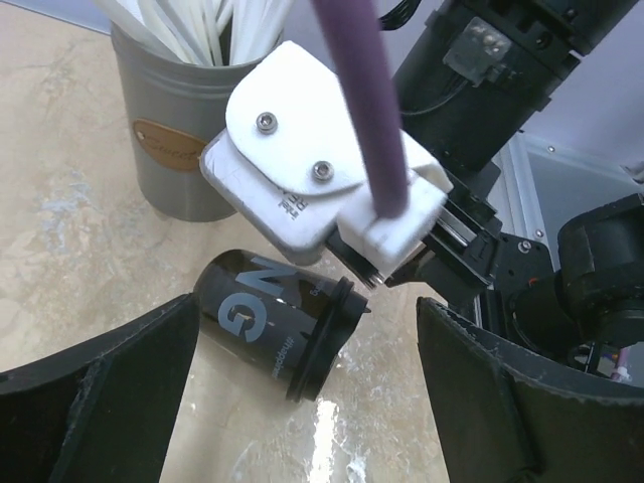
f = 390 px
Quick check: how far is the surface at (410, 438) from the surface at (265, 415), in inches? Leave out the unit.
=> 4.4
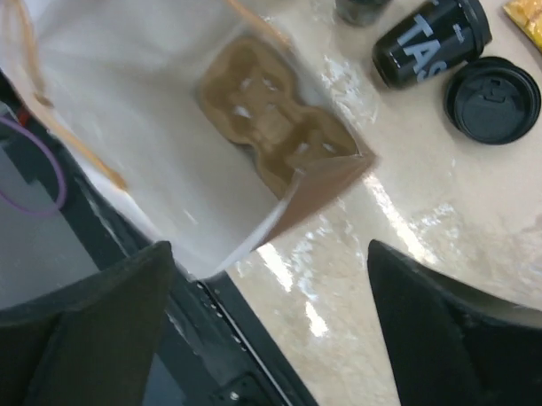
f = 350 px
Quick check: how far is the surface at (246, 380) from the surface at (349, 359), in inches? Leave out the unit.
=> 5.8
